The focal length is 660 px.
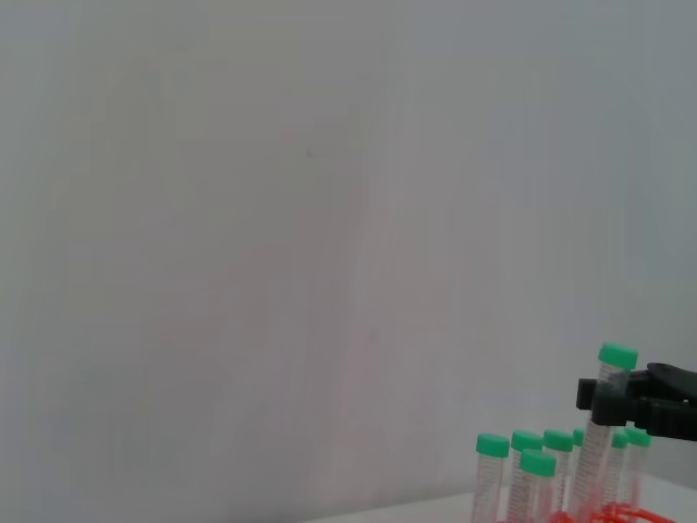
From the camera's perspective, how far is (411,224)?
2.124 feet

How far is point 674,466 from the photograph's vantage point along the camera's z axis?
1.01 metres

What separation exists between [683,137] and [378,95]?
0.53 meters

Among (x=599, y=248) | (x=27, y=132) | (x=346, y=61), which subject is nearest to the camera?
(x=27, y=132)

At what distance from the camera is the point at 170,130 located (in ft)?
1.65

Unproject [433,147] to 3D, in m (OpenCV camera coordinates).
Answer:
(0.091, -0.115, 0.654)

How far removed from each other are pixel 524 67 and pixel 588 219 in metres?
0.21

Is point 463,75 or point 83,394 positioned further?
point 463,75

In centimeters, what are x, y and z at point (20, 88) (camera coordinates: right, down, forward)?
(-21.2, -11.6, 44.3)

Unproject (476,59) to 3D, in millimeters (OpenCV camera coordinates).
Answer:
(137, -208, 675)

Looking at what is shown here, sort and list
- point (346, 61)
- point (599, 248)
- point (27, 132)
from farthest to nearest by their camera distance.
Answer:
1. point (599, 248)
2. point (346, 61)
3. point (27, 132)

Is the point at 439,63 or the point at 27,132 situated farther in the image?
the point at 439,63

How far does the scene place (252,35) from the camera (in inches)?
20.97

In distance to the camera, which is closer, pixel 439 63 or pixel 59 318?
pixel 59 318

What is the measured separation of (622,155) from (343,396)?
0.49 metres

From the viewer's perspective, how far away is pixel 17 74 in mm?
442

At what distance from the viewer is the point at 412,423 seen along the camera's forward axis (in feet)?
2.21

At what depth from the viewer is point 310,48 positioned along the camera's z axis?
0.56 meters

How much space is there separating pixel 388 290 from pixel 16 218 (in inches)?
12.92

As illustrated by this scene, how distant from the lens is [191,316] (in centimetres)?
52.6

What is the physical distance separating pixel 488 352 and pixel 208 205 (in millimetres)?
367

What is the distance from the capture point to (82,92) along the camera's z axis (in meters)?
0.46

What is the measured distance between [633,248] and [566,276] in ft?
0.46
